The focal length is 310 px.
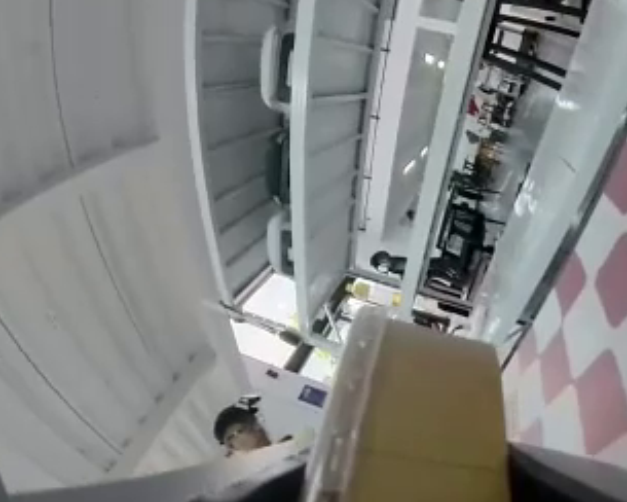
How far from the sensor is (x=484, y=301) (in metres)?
1.326

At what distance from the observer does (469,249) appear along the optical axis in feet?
6.785

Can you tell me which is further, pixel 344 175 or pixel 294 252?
pixel 344 175

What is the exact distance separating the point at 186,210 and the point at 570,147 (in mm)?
2375

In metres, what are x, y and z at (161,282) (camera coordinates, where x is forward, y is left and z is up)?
(2.620, 1.270, -0.239)

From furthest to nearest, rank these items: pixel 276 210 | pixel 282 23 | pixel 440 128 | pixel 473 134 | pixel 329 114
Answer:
pixel 473 134 → pixel 276 210 → pixel 282 23 → pixel 329 114 → pixel 440 128

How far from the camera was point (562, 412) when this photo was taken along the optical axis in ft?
0.738

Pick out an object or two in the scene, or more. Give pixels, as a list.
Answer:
- container (416,441)

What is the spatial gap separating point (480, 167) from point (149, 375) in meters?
6.714

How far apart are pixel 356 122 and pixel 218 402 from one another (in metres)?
3.537

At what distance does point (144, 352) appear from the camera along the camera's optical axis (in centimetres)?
253.1

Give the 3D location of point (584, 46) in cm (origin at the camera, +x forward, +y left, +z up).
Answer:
(78.5, -94.7, 84.5)

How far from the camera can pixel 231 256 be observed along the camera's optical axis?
62.26 inches

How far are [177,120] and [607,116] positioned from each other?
2284 mm

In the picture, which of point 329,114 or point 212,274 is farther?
point 212,274

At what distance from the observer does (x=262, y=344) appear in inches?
230.77

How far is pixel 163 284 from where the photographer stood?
8.652 ft

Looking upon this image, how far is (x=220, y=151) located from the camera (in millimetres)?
1340
